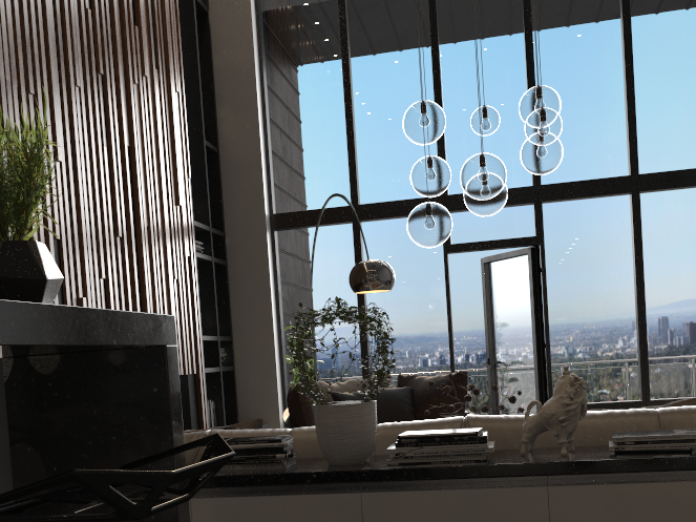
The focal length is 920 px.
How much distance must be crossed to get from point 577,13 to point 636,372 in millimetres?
3348

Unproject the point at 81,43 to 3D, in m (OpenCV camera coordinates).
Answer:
(-1.67, -1.34, 5.92)

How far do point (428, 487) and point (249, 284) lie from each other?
636 centimetres

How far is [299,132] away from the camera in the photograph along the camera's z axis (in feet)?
30.9

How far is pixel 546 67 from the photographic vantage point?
906 centimetres

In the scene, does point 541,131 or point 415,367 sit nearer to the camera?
point 541,131

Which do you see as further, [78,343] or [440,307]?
[440,307]

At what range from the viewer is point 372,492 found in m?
2.86

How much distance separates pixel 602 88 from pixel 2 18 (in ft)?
19.0

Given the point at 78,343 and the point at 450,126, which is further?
the point at 450,126

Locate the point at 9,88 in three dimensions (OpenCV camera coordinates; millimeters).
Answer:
(-1767, -893, 4887)

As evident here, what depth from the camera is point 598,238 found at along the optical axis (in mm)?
8840

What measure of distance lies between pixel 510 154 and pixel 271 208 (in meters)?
2.34

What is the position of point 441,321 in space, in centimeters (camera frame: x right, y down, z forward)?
(90, 60, 901)

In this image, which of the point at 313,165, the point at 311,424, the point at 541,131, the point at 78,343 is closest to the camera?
the point at 78,343

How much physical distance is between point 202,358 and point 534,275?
3317mm

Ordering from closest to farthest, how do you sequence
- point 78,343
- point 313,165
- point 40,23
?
point 78,343 < point 40,23 < point 313,165

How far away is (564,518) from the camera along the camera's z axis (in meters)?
2.76

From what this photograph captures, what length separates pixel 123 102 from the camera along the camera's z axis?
21.1 ft

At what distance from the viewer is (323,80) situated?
9.41m

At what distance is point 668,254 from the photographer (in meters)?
8.72

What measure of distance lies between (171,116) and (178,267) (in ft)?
3.90

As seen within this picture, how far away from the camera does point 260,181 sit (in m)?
9.15
